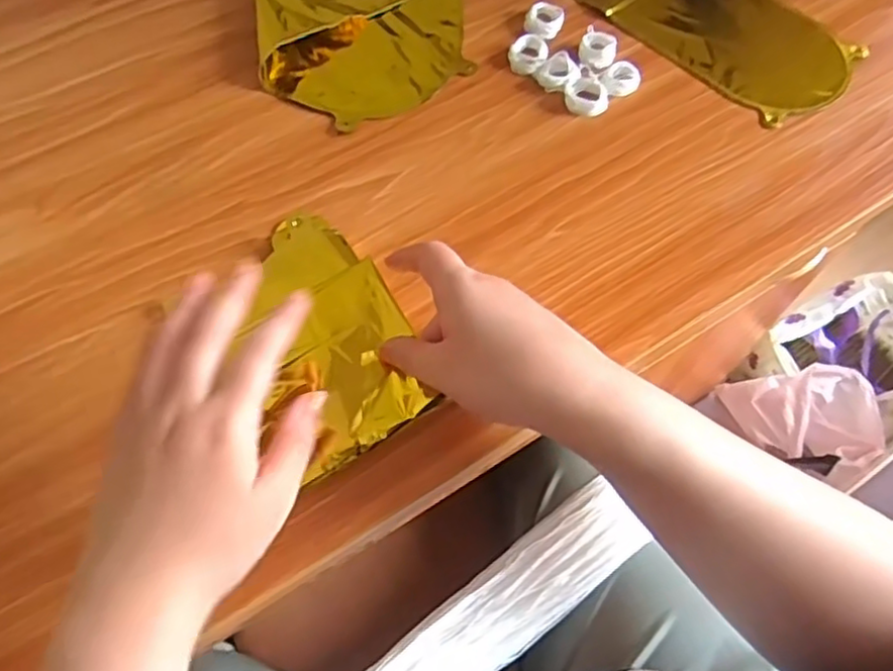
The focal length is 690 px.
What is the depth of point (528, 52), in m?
0.52
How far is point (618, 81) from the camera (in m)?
0.51
